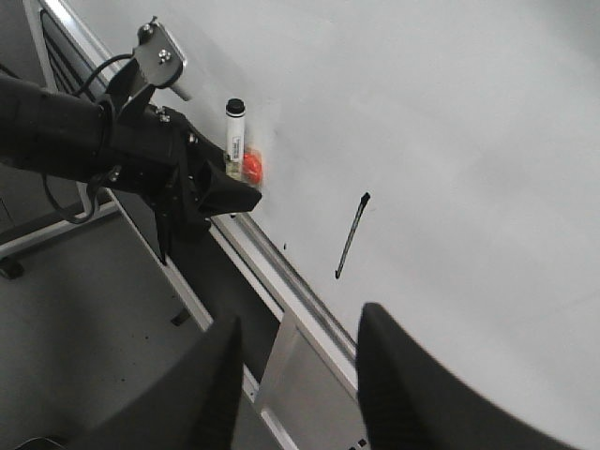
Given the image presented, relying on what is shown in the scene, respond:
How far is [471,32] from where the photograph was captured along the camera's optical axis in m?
0.199

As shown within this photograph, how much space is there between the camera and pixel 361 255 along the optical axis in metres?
0.336

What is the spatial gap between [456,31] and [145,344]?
3.806ft

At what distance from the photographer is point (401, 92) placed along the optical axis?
241 millimetres

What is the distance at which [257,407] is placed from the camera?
747 mm

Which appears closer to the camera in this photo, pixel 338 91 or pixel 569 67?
pixel 569 67

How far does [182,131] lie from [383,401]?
0.295 meters

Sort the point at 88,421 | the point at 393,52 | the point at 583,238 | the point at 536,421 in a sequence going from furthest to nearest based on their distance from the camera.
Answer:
1. the point at 88,421
2. the point at 536,421
3. the point at 393,52
4. the point at 583,238

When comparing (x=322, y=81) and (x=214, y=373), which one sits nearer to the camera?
(x=214, y=373)

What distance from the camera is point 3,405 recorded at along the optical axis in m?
1.031

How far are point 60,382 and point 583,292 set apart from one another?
1.176 m

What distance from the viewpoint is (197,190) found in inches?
13.62

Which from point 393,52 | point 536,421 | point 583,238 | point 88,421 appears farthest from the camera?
point 88,421

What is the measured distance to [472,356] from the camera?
0.288 metres

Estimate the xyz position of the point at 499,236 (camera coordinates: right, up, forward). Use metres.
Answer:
(0.098, -0.011, 0.232)

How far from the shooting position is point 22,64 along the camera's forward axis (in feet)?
2.931

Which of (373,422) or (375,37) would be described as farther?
(375,37)

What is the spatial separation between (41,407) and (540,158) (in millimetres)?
1185

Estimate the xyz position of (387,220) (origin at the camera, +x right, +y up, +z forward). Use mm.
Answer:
(54, -4, 295)

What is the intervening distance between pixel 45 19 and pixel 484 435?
0.922 metres

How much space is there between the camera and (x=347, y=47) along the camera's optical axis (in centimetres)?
25.9

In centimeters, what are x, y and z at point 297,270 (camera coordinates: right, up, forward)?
(-0.6, -5.2, 42.8)

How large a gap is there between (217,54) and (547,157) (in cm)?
27.0
